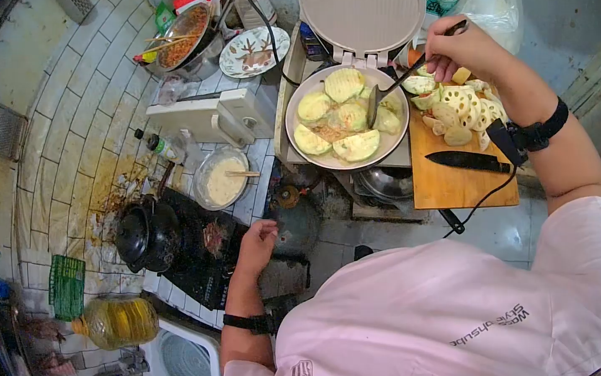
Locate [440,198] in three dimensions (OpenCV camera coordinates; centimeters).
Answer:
(29.0, 2.3, 48.3)

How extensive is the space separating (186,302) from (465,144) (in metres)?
0.989

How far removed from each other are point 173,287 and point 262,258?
593 millimetres

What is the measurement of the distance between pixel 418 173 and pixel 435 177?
0.125 feet

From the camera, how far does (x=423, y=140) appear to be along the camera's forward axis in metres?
0.519

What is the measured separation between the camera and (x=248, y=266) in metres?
0.478

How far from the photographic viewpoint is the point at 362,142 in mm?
514

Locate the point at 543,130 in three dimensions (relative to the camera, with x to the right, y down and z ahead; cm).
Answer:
(28.7, -7.0, 20.1)

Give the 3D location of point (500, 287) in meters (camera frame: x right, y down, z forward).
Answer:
(0.212, 0.114, 0.204)

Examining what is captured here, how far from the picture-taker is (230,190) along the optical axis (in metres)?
0.823

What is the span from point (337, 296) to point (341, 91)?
438mm

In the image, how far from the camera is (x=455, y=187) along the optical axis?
1.560ft

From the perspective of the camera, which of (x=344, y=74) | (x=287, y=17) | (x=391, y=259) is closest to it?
(x=391, y=259)

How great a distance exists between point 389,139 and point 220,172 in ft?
1.827

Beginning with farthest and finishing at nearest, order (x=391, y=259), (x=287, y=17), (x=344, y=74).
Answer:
(x=287, y=17) > (x=344, y=74) > (x=391, y=259)

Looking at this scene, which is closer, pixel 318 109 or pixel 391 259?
pixel 391 259

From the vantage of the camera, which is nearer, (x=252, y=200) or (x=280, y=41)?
(x=280, y=41)

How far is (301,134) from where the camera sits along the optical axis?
1.826ft

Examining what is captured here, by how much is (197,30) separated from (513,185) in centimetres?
93.4

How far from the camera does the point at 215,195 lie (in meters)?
0.836

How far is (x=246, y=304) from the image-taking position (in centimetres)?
44.3

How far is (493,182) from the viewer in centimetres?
45.3
